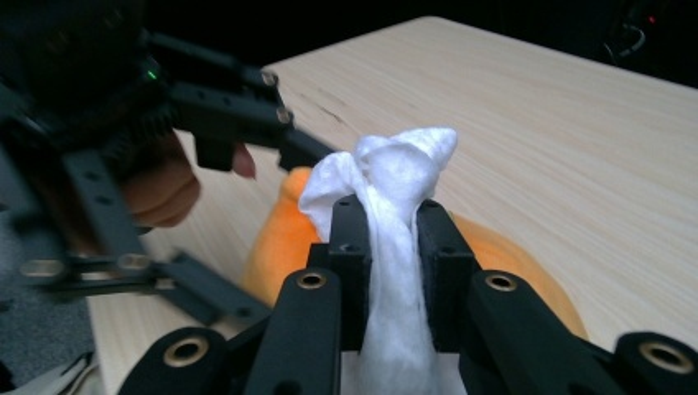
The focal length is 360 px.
[INFO] the white tissue near (394, 190) vs pixel (420, 40) nearer: the white tissue near (394, 190)
[INFO] pixel (226, 119) vs pixel (430, 111) nearer: pixel (226, 119)
[INFO] pixel (216, 130) vs pixel (399, 246) nearer: pixel (399, 246)
[INFO] pixel (361, 188) vs pixel (577, 303) nearer: pixel (361, 188)
[INFO] dist pixel (577, 303) to the white tissue near (394, 190): 7.3 in
[INFO] pixel (399, 246) to pixel (226, 119) dist: 4.0 in
[INFO] Euclidean distance pixel (420, 40) to pixel (430, 111): 8.8 in
